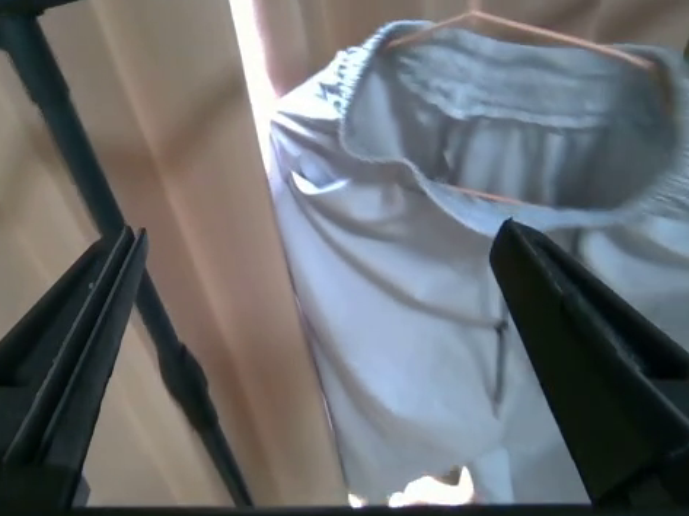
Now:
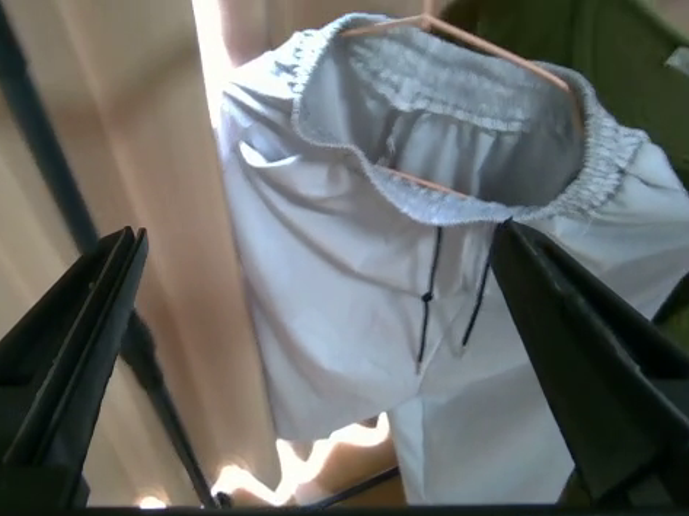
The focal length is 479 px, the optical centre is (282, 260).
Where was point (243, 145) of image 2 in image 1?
[295, 174]
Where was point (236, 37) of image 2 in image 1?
[279, 65]
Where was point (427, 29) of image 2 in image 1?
[477, 28]
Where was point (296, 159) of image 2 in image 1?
[347, 183]
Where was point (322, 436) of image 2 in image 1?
[396, 489]
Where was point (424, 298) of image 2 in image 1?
[497, 328]
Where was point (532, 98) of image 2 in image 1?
[606, 86]
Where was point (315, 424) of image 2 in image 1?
[387, 476]
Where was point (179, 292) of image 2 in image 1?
[238, 334]
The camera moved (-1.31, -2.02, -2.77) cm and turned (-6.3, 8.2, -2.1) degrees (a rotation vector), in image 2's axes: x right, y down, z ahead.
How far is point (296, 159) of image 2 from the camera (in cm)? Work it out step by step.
In image 1: (347, 183)
Lens distortion: small
Without the rotation = (347, 183) rotated by (6.3, -8.2, 2.1) degrees = (283, 130)
Parallax in y = 130 - 159 = -29 px
Pixels from centre = 130 - 260 = -130 px
Depth = (focal length × move down - pixels from centre × move ahead) / parallax = (479 × (-2.02) - (-130) × (-2.77)) / (-29) = (-967.58 - 360.1) / (-29) = -1327.68 / (-29) = 45.8 cm
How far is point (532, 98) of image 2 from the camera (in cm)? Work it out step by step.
In image 1: (606, 86)
Lens distortion: small
Without the rotation = (606, 86) rotated by (6.3, -8.2, 2.1) degrees = (532, 52)
Parallax in y = 52 - 98 = -46 px
Pixels from centre = 52 - 260 = -208 px
Depth = (focal length × move down - pixels from centre × move ahead) / parallax = (479 × (-2.02) - (-208) × (-2.77)) / (-46) = (-967.58 - 576.16) / (-46) = -1543.74 / (-46) = 33.6 cm
